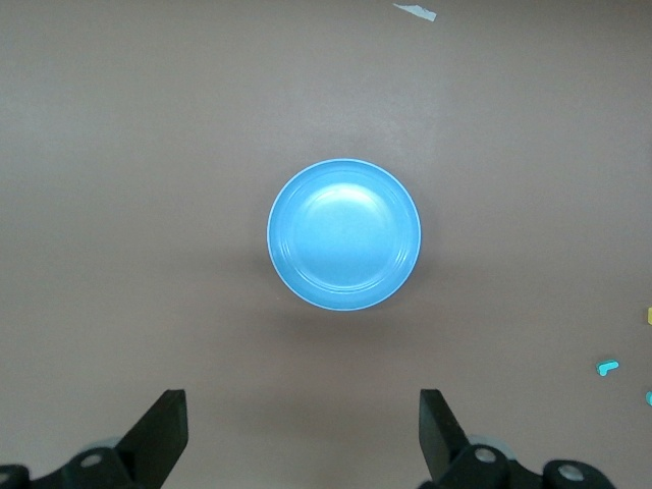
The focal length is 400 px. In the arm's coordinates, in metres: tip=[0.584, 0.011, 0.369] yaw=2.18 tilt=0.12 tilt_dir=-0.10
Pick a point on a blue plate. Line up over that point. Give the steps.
Blue plate: at (342, 226)
Going straight down, the gripper lands at: (343, 244)
Gap right in the picture ~ -0.001 m
Gap up in the picture ~ 0.024 m
Picture right, in the arm's axes = (cos(yaw), sin(yaw)) = (cos(2.18), sin(2.18)) = (-0.572, 0.820)
Picture up, in the arm's axes = (-sin(yaw), cos(yaw)) = (-0.820, -0.572)
Move = gap right * picture right + gap up * picture up = -0.001 * (-0.572, 0.820) + 0.024 * (-0.820, -0.572) = (-0.019, -0.015) m
Goal = tip + move = (0.584, 0.011) + (-0.019, -0.015) = (0.565, -0.004) m
Distance to move = sqrt((-0.019)**2 + (-0.015)**2) = 0.024 m
Lined up to begin with (within 0.02 m)? 0.024 >= 0.02, so no
